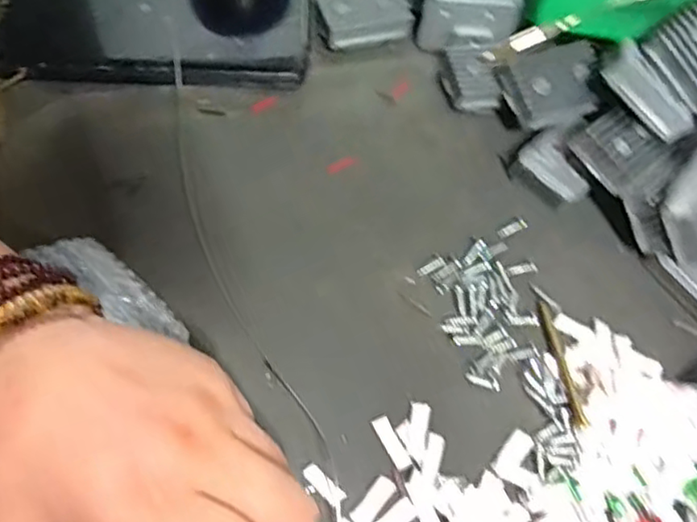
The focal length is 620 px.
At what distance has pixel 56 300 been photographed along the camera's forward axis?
208 millimetres

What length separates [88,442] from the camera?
0.571 feet

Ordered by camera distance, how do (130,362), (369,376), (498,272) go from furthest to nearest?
(498,272) > (369,376) > (130,362)

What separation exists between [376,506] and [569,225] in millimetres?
162

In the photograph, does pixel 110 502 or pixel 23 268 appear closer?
pixel 110 502

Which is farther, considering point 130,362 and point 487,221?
point 487,221

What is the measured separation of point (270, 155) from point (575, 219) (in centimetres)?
15.0

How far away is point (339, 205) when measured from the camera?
1.010 ft

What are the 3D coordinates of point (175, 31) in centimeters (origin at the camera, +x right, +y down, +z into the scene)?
(-9.2, -12.1, 32.2)

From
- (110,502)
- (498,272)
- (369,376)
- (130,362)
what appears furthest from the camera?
(498,272)

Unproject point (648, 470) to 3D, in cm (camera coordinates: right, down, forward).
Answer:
(11.9, 8.6, 27.5)

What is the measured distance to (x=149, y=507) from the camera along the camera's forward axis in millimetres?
170

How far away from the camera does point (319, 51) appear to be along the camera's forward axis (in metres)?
0.34

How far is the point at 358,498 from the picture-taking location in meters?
0.25

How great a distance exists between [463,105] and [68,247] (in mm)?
207

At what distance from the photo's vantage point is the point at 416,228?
0.31m

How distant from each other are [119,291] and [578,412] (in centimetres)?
20.2

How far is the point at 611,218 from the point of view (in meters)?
0.32

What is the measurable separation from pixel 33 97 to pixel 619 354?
30.5 centimetres

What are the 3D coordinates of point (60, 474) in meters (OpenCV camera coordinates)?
(-0.085, 0.063, 0.171)

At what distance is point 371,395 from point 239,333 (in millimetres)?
64

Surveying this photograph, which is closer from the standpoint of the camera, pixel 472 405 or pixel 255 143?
pixel 472 405

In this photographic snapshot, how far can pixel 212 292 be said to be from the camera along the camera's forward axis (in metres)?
0.28
